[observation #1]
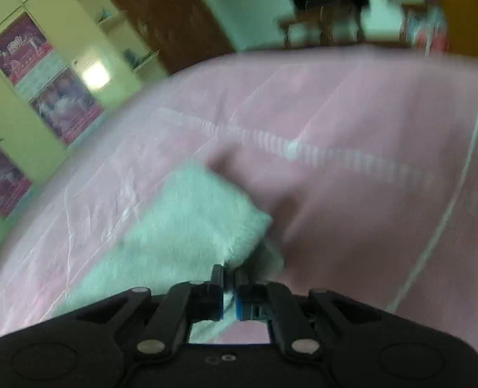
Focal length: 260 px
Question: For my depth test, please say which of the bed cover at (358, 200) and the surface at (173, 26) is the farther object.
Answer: The surface at (173, 26).

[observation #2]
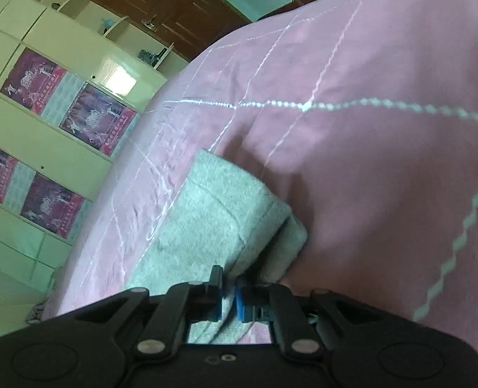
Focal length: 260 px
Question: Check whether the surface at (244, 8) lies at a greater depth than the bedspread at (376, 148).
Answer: Yep.

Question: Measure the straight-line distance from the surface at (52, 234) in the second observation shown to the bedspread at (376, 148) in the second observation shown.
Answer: 2.38 m.

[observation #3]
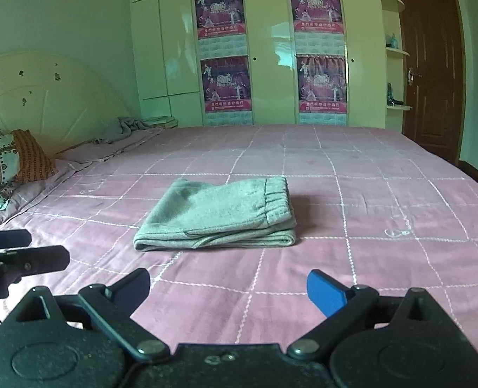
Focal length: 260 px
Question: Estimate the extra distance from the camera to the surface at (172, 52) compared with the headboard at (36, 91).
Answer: 1.02 m.

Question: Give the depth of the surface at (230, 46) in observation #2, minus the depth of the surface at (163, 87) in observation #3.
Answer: -1.76 m.

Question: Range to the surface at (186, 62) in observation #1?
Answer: 2.47 m.

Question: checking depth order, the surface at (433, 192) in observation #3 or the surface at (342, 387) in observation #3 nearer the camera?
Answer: The surface at (342, 387) in observation #3.

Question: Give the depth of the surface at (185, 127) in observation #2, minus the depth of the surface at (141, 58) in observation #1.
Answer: -1.69 m.

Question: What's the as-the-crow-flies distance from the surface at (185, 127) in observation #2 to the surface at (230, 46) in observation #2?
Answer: 0.21 m.

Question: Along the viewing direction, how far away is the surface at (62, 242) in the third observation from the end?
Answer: 0.38 m.

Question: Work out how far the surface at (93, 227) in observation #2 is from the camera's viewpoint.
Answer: 0.74 m.

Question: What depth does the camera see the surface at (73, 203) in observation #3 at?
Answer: 0.69 m.

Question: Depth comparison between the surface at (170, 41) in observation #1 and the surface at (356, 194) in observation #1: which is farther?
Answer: The surface at (170, 41) in observation #1.

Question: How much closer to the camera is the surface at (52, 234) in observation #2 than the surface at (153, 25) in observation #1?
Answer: 0.37 m.

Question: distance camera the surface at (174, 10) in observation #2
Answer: 2.16 m.

